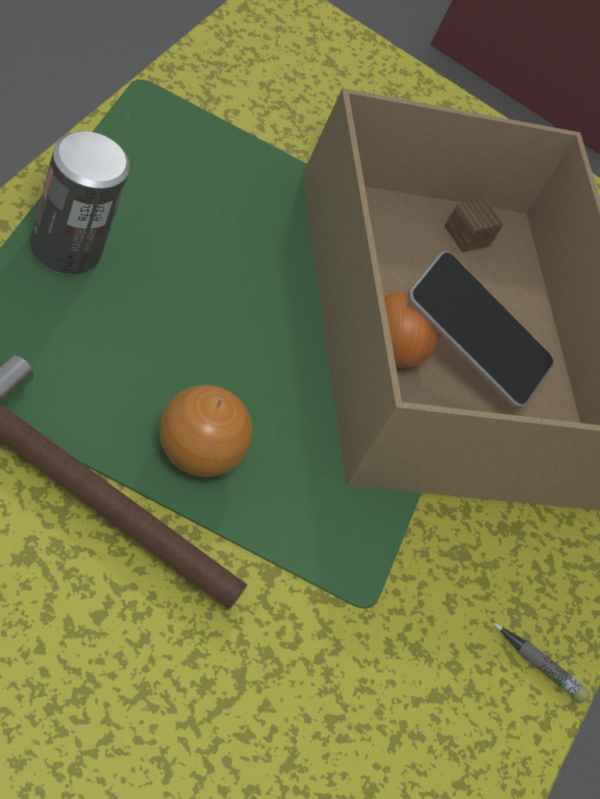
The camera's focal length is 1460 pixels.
Input: Could you work out the distance between the cube located at (473,225) and the can located at (78,202), in feet? Answer in JSON.
Output: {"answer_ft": 1.4}
Input: Depth of the cube located at (473,225) from the viewer, in feet? Answer in JSON.
Output: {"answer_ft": 4.8}
Input: Quick check: how far is the phone located at (480,329) from the marker located at (546,665), in feet? Answer in JSON.
Output: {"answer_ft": 1.0}
Input: I want to know how far the spot at (589,92) is from the spot at (423,86). In feet, please. Answer in JSON.
Output: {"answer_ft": 4.5}
Input: Tell me how far it is between the spot at (68,236) and the spot at (318,223). In feet, please. Answer in JSON.
Output: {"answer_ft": 0.9}
Input: Tell me the distance from the viewpoint to the marker located at (546,665). In feet, please. Answer in JSON.
Output: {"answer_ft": 4.0}
